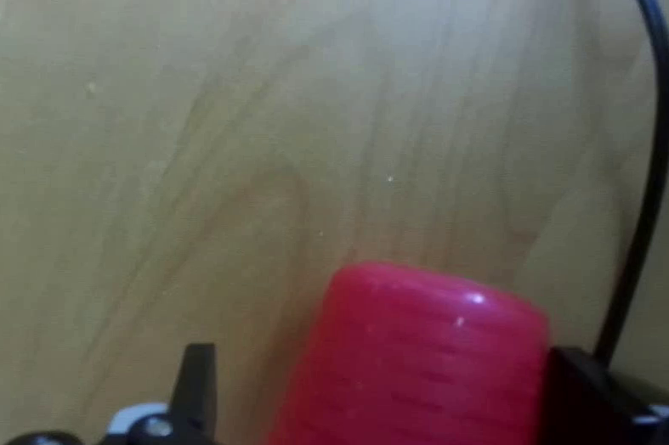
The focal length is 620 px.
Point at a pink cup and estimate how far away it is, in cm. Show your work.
Pixel: (408, 389)
Edges: (289, 378), (540, 407)
Span in the image = sqrt((540 - 289)^2 + (407 - 378)^2) = 253 px
True span: about 6.3 cm
Depth = focal length * true span / span in the image = 620 * 6.3 / 253 = 15.4 cm
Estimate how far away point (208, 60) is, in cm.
18.7
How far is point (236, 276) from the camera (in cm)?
19.8
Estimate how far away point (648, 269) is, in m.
0.20
